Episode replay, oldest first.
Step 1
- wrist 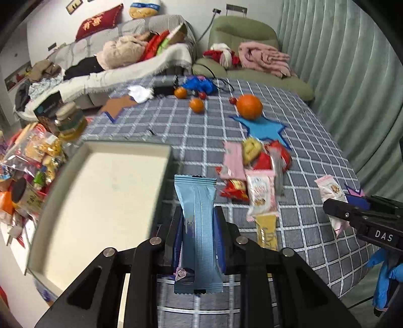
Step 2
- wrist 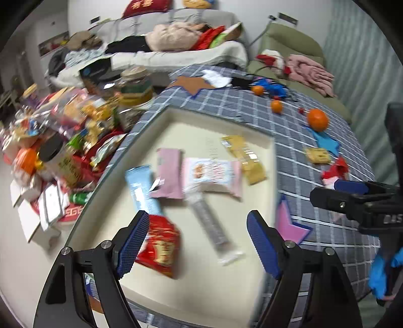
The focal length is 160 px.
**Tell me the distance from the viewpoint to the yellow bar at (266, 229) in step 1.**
Around 194 millimeters

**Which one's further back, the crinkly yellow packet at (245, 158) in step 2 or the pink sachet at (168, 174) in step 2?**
The crinkly yellow packet

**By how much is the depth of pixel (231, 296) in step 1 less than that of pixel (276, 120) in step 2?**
193 millimeters

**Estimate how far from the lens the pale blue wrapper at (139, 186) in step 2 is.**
Around 181 millimeters

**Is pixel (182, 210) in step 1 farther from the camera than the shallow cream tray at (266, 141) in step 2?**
No

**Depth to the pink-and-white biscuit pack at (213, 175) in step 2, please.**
Around 197 millimeters

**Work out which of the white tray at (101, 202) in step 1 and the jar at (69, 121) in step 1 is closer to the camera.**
The white tray

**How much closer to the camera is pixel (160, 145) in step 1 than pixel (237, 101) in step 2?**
110 millimeters

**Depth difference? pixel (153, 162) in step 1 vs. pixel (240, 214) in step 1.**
Around 50 millimeters

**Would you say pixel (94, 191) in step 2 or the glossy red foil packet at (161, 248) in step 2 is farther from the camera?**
Pixel (94, 191) in step 2

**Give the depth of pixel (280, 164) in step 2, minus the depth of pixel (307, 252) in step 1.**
75 millimeters

